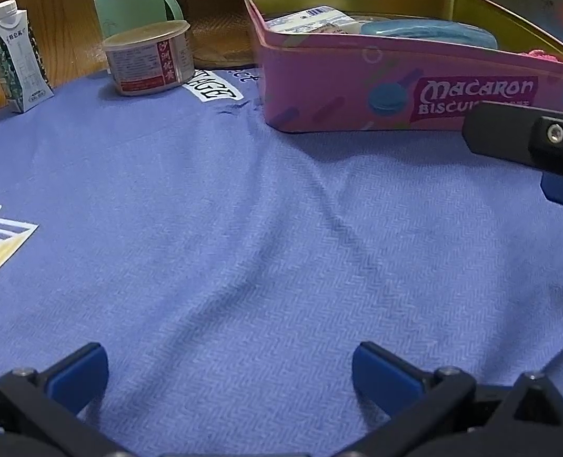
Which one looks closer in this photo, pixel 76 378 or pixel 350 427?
pixel 76 378

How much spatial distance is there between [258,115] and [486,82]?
0.171 meters

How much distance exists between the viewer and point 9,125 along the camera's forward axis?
33.0 centimetres

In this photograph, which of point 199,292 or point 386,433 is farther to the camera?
point 199,292

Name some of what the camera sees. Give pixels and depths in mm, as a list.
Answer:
- blue tablecloth (200, 231): 199 mm

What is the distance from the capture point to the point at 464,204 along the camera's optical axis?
0.214 metres

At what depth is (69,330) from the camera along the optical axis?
157mm

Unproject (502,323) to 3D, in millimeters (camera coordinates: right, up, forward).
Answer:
(103, -41, 157)

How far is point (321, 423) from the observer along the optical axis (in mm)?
131

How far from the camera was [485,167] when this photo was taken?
24.0cm

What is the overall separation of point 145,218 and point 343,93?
5.75 inches

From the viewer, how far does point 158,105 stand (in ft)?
1.013

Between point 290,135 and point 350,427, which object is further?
point 290,135

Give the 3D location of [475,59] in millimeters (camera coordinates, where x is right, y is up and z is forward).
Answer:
(134, 115, 226)

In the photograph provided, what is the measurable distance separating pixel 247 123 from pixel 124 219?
4.48 inches

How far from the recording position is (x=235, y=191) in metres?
0.221

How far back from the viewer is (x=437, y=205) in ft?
0.699

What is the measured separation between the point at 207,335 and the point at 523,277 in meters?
0.160
